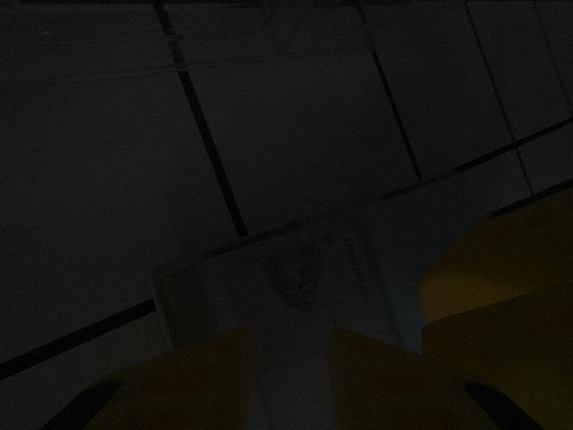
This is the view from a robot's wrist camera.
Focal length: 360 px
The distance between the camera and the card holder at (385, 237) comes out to 151 millimeters.
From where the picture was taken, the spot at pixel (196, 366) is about 71 millimeters away.
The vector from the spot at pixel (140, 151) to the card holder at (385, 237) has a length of 101 millimeters.
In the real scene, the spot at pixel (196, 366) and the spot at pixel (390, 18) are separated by 190 millimeters, point to point.
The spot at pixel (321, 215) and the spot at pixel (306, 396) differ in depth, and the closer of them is the spot at pixel (306, 396).
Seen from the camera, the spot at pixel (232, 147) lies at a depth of 129 millimeters.
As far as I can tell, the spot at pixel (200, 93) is 126 millimeters from the camera.
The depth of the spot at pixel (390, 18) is 185 millimeters.
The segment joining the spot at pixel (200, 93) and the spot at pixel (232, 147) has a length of 22 millimeters.
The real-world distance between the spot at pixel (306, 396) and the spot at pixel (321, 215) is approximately 65 millimeters.
